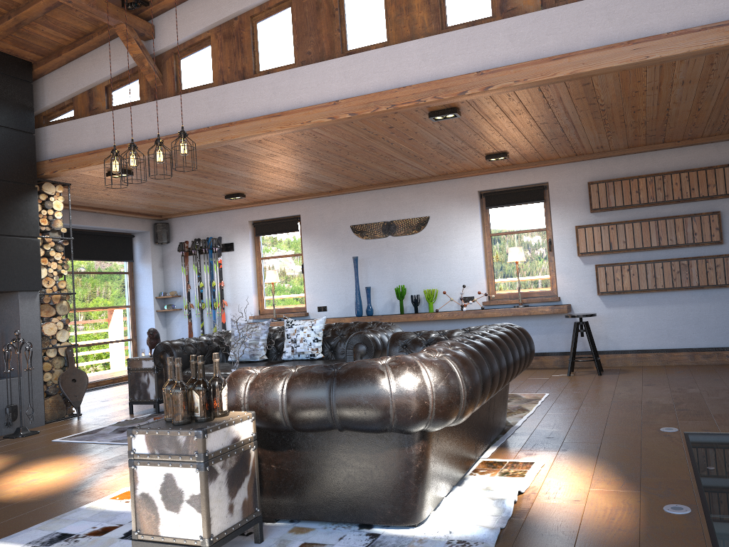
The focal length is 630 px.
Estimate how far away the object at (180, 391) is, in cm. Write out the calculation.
Edge pixels: (179, 357), (181, 424)
True size ≈ 29.3 cm
Size in pixels = √((181 − 179)² + (424 − 357)²) = 67 px
Depth = focal length × true size ÷ size in pixels = 630 × 29.3 ÷ 67 = 275.5 cm
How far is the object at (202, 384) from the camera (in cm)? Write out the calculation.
Edge pixels: (199, 356), (204, 421)
True size ≈ 28.8 cm
Size in pixels = √((204 − 199)² + (421 − 356)²) = 65 px
Depth = focal length × true size ÷ size in pixels = 630 × 28.8 ÷ 65 = 279.1 cm
